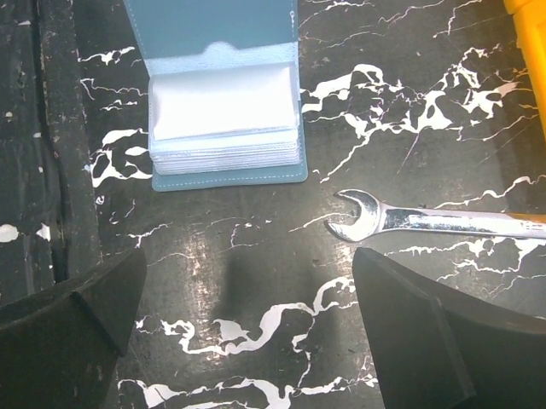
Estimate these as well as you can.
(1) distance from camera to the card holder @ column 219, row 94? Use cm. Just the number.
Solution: 23.9
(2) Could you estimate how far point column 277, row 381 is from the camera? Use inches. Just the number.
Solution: 9.1
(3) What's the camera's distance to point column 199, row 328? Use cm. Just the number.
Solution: 23.7
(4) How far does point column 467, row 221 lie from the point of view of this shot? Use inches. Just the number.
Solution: 9.4
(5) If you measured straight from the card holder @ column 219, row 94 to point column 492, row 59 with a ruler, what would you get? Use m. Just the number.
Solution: 0.188
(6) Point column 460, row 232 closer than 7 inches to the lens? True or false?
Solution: False
